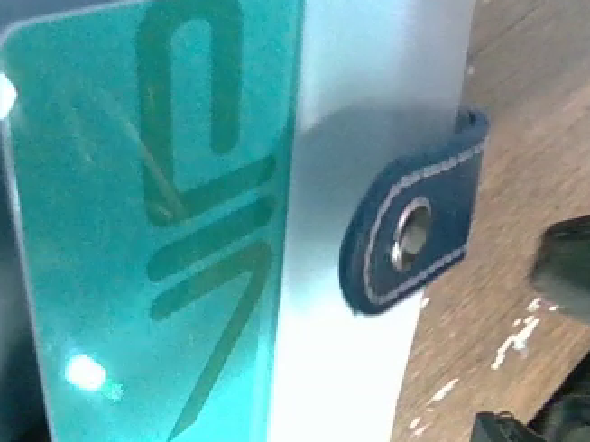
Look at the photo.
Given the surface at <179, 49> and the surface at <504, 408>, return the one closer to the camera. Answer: surface at <179, 49>
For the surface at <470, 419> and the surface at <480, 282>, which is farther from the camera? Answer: surface at <470, 419>
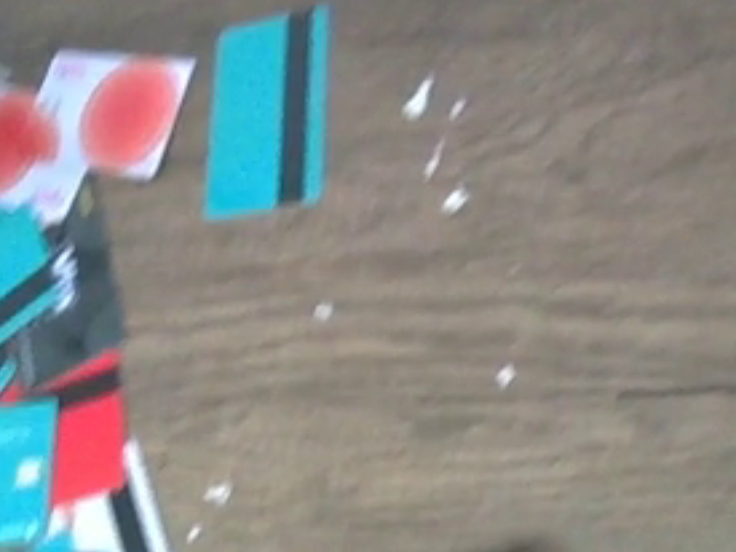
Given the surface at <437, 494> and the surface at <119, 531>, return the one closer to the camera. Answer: surface at <437, 494>
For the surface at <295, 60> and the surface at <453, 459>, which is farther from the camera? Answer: surface at <295, 60>
